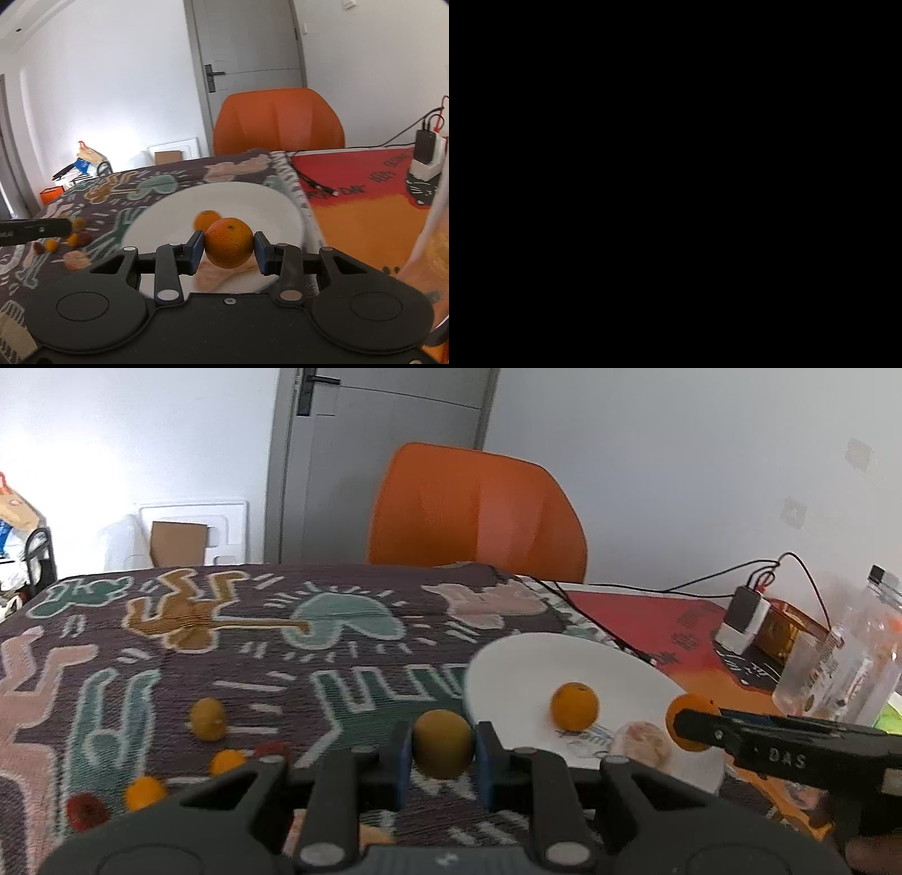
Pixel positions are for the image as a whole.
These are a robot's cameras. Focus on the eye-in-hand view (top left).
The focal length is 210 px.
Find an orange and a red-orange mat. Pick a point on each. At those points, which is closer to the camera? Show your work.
Orange: at (228, 243), depth ≈ 11.9 cm
Red-orange mat: at (365, 201), depth ≈ 28.3 cm
Depths: 11.9 < 28.3
Closer to the camera: orange
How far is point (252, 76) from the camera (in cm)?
149.5
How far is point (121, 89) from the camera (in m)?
1.532
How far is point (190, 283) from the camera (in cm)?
17.9
